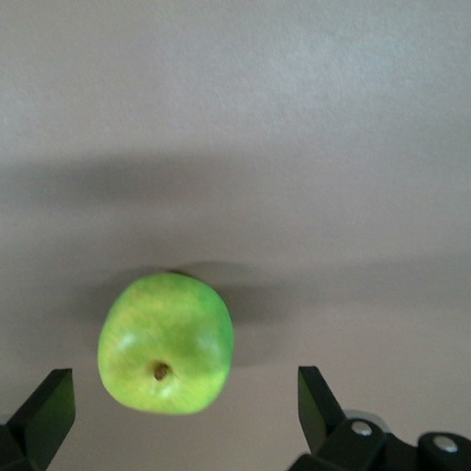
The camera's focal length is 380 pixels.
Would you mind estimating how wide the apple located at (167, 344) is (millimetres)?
73 millimetres
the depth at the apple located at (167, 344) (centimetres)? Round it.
19 centimetres
